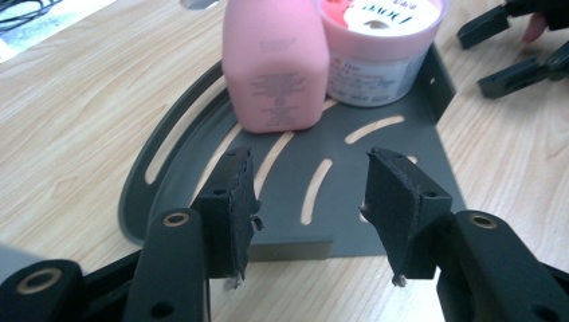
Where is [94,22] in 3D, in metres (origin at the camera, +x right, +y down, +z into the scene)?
(-0.223, -0.163, 0.339)

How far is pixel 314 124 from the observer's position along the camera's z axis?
23.3 cm

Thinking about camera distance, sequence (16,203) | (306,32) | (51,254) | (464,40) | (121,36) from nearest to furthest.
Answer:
(306,32) → (51,254) → (16,203) → (464,40) → (121,36)

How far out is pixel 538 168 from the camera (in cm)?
21.6

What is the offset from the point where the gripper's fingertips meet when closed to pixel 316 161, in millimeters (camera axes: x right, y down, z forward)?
(15, -7, 112)

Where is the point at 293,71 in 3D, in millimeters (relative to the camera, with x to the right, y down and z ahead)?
(5, -55, 180)

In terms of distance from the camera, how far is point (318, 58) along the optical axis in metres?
0.18

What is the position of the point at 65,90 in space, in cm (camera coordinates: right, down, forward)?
(-21.3, -6.9, 28.0)

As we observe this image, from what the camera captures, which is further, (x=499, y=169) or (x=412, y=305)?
(x=499, y=169)

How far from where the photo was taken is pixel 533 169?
0.708 ft

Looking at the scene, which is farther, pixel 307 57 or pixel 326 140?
pixel 326 140

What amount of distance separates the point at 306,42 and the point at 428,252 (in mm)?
135

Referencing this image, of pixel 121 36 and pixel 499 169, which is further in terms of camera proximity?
pixel 121 36

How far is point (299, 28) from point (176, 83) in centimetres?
15.9

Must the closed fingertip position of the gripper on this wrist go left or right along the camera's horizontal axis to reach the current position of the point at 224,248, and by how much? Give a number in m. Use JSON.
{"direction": "left", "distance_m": 0.026}

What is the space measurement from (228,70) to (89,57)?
21.7cm

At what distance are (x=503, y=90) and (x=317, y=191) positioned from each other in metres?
0.18

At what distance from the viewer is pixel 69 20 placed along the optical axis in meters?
1.44

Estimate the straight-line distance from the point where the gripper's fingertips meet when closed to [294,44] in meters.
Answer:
0.09

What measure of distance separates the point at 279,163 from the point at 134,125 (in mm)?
134

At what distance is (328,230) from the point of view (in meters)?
0.20

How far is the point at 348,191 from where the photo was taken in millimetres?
211

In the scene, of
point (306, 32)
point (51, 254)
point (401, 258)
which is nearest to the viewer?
point (401, 258)

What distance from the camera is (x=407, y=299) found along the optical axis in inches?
6.82

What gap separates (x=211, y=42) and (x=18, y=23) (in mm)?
1777

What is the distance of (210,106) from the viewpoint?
248mm

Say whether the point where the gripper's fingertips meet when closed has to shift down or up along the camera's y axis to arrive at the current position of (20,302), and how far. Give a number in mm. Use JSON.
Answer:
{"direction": "down", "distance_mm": 17}
